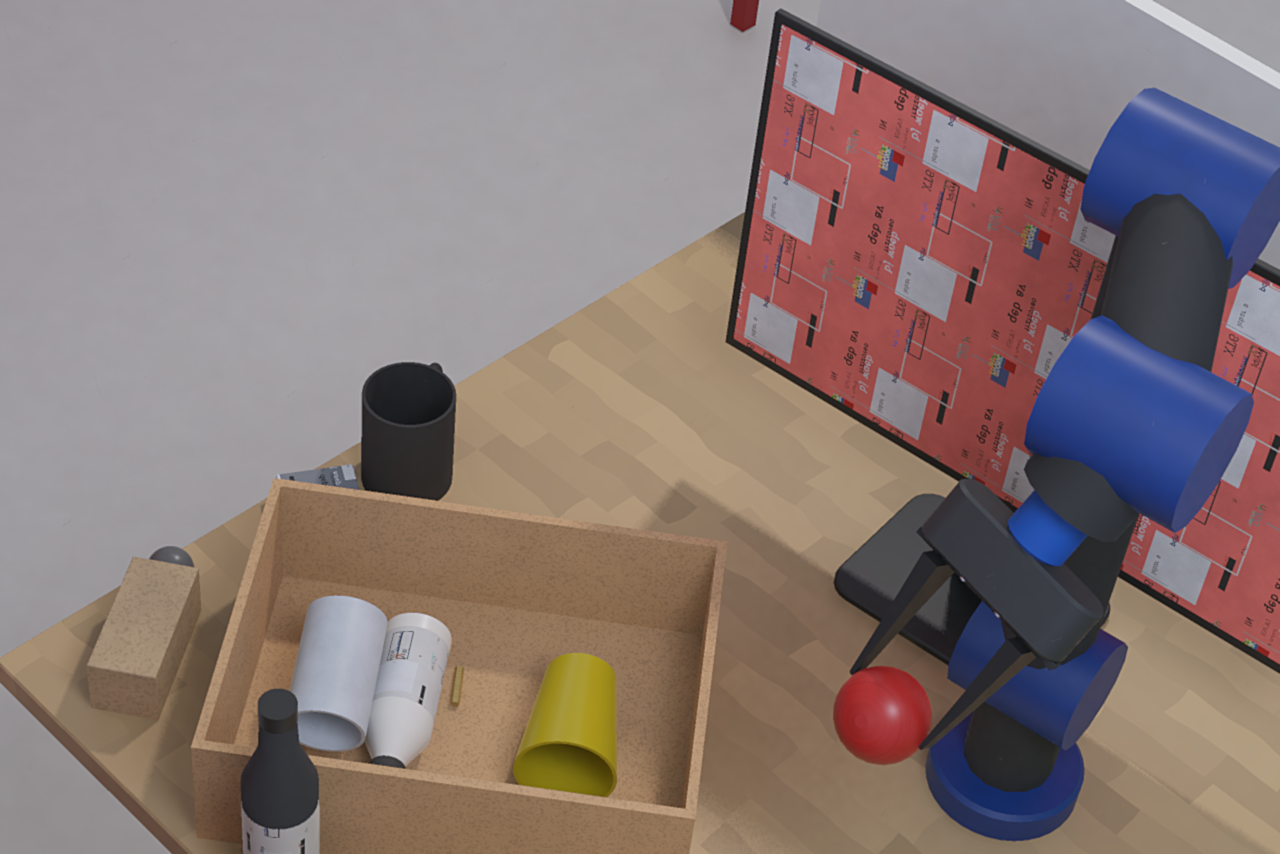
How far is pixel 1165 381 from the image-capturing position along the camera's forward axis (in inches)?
61.16

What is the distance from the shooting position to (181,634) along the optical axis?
2.13 meters

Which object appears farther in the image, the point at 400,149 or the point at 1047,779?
the point at 400,149

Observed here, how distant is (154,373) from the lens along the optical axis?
3.54 metres

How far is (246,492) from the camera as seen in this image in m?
3.39

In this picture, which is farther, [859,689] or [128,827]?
[128,827]

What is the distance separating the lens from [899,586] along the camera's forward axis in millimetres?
2271

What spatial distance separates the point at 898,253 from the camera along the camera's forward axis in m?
2.10

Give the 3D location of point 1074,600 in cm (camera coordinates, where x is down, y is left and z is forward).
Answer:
(11.3, -28.4, 160.7)

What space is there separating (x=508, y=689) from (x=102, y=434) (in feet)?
4.77

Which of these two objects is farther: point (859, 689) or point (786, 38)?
point (786, 38)

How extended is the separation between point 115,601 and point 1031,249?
831mm

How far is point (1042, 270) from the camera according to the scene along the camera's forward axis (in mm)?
2006

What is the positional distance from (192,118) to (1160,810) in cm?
232.8

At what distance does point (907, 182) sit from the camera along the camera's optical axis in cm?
205.2

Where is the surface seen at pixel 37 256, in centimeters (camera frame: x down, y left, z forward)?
(-25.6, 90.4, 369.2)

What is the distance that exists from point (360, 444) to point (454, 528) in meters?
0.24
